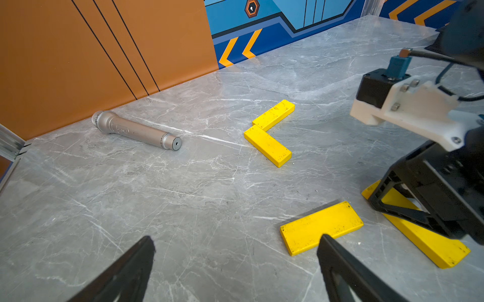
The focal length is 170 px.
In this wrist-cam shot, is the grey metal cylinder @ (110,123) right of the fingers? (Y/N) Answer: N.
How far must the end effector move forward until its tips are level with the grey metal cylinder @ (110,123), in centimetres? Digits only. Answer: 28.8
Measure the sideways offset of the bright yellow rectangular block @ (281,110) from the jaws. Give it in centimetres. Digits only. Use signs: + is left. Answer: -8.9
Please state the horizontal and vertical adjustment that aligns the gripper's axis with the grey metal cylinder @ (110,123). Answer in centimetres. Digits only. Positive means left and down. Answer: (27.5, 3.4)
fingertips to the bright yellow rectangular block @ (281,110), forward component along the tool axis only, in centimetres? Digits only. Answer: 27.0
